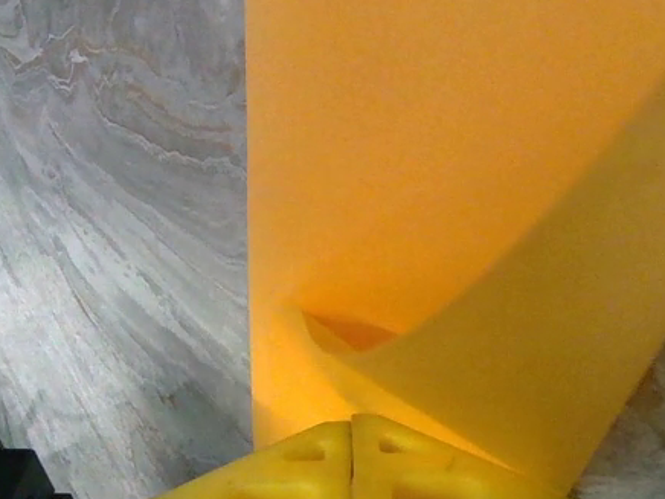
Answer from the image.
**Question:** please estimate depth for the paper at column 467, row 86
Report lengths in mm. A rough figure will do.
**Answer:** 64

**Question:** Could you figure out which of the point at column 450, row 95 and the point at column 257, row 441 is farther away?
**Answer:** point at column 257, row 441

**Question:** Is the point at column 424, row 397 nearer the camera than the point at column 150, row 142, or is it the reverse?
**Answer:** point at column 424, row 397

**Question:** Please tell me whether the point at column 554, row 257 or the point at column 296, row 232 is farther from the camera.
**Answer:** point at column 296, row 232

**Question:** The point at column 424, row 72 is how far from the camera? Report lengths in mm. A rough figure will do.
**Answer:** 67

